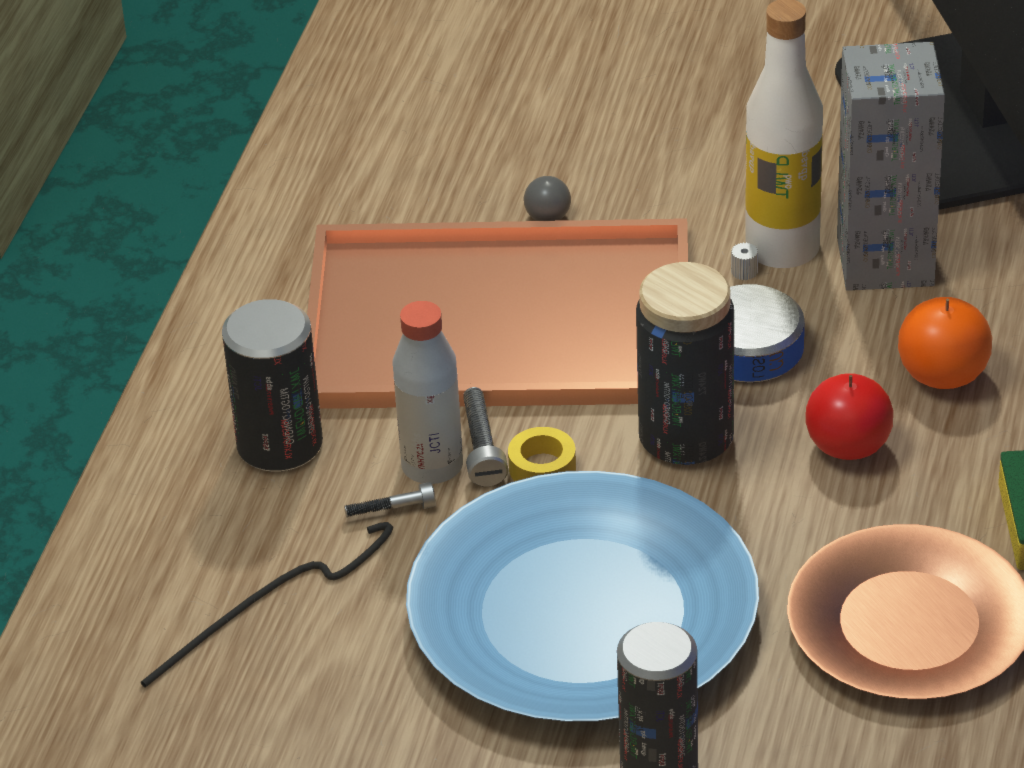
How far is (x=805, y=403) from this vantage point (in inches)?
102.22

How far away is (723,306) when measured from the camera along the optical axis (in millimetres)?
2462

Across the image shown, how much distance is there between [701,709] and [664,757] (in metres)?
0.112

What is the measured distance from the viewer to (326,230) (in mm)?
2753

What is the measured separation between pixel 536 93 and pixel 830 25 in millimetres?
272

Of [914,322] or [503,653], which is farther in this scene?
[914,322]

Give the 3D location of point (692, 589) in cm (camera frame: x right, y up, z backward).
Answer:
(13.0, -14.8, -244.1)

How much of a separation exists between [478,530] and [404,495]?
0.226ft

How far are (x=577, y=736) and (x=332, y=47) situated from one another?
85.0 centimetres

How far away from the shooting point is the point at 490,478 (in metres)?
2.534

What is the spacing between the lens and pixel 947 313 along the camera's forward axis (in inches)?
101.07

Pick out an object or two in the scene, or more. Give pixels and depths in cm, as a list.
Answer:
- plate (574, 587): 245.1 cm

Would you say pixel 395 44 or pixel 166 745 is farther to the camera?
pixel 395 44

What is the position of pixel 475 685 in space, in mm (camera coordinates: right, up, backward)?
(-25, -210, -2361)

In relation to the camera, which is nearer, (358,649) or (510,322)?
(358,649)

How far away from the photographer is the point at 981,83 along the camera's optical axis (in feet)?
9.218

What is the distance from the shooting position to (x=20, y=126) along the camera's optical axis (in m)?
4.276

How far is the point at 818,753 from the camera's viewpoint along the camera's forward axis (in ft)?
7.633
